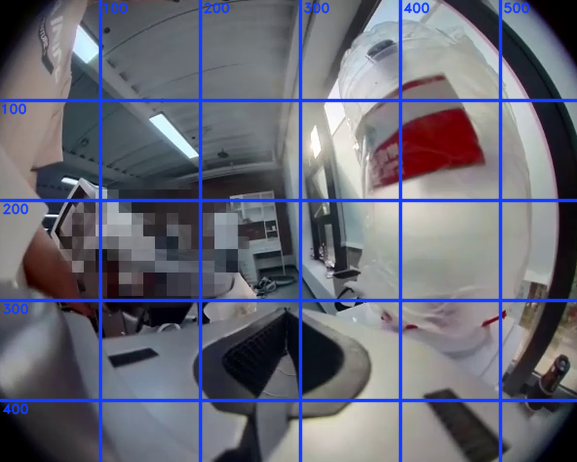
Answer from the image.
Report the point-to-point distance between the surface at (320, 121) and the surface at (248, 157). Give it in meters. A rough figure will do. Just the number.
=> 2.3
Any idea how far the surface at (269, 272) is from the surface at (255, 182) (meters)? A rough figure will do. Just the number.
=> 2.2
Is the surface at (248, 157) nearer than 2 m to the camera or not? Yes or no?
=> No.
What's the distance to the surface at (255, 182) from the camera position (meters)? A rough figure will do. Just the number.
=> 3.4
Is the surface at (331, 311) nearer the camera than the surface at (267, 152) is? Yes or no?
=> Yes.
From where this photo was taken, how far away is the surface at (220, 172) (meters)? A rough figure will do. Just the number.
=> 3.1
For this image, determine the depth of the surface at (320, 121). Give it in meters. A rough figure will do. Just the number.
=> 1.6
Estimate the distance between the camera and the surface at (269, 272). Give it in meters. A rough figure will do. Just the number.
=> 3.4
